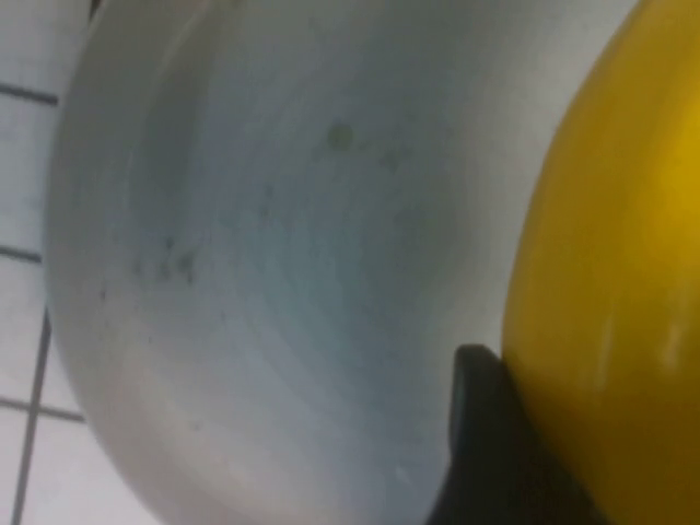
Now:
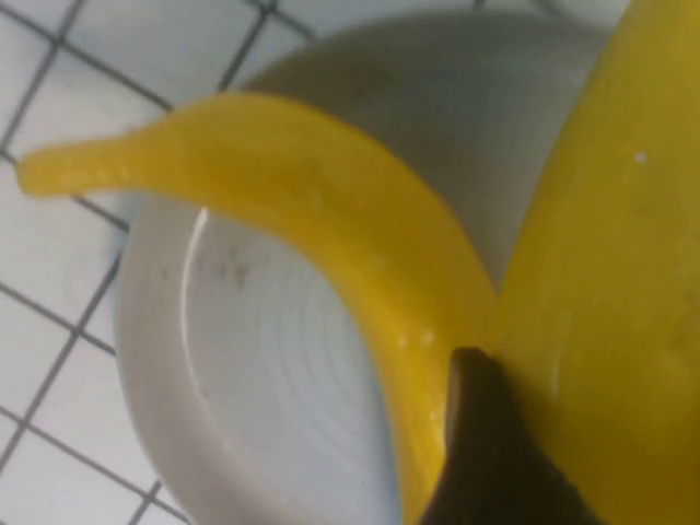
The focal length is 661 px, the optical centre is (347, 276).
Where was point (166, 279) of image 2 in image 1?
[106, 302]
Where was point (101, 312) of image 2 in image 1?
[51, 377]
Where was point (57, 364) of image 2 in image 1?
[24, 457]
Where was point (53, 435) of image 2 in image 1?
out of view
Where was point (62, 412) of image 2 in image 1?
[50, 510]
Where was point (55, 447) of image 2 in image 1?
out of view
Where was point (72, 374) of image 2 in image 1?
[45, 461]
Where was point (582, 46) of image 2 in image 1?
out of view
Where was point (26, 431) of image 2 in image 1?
out of view
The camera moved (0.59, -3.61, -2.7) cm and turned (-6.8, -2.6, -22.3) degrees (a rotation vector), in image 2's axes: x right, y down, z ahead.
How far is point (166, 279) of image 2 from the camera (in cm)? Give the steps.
Match in image 1: (106, 302)
Lens distortion: small
Without the rotation = (106, 302) rotated by (6.8, 2.6, 22.3) degrees = (160, 138)
Shift in y = 138 - 279 = -141 px
Pixels from centre = 138 - 276 = -138 px
Depth = (focal length * move down - pixels from centre * move ahead) / shift = (661 * (-3.61) - (-138) * (-2.7)) / (-141) = (-2386.21 - 372.6) / (-141) = -2758.81 / (-141) = 19.6 cm
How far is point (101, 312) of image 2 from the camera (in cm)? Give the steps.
Match in image 1: (51, 377)
Lens distortion: small
Without the rotation = (51, 377) rotated by (6.8, 2.6, 22.3) degrees = (85, 187)
Shift in y = 187 - 312 = -125 px
Pixels from centre = 187 - 276 = -89 px
Depth = (focal length * move down - pixels from centre * move ahead) / shift = (661 * (-3.61) - (-89) * (-2.7)) / (-125) = (-2386.21 - 240.3) / (-125) = -2626.51 / (-125) = 21.0 cm
